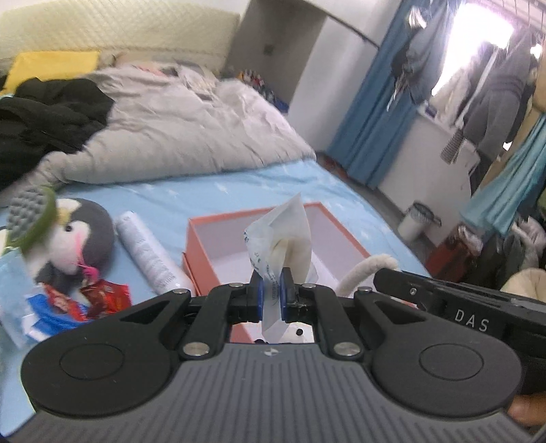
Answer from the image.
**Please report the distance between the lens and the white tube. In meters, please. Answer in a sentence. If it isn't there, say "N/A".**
I'd estimate 0.398 metres.

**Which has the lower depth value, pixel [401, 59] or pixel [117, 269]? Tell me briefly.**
Looks like pixel [117, 269].

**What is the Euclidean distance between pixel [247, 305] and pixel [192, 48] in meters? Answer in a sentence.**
The distance is about 1.898 metres.

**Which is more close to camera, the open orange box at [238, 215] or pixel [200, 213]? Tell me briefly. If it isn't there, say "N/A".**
Closer: the open orange box at [238, 215]

